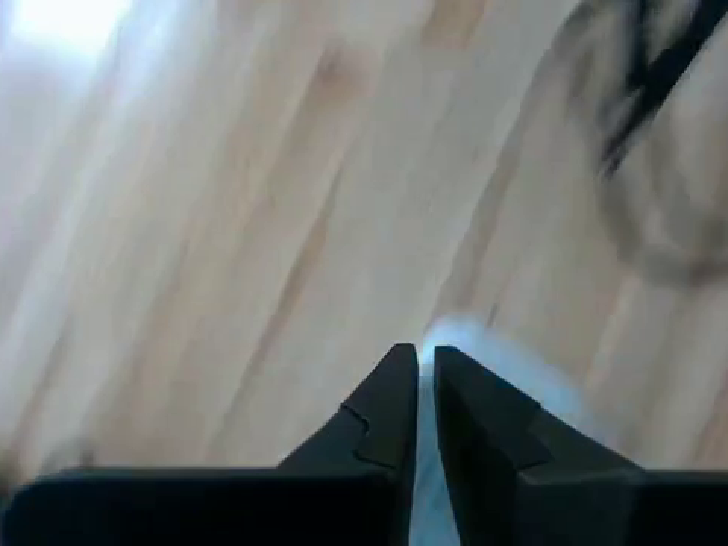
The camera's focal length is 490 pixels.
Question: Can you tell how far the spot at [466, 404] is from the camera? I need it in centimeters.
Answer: Around 7.4 cm

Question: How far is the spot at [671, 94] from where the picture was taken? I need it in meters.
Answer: Around 0.251 m

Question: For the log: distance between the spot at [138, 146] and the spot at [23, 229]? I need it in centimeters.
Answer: Around 10.1 cm

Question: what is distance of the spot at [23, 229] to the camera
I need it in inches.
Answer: Around 13.3 in

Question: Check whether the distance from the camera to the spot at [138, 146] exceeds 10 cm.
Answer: Yes

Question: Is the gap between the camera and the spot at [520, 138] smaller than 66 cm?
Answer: Yes

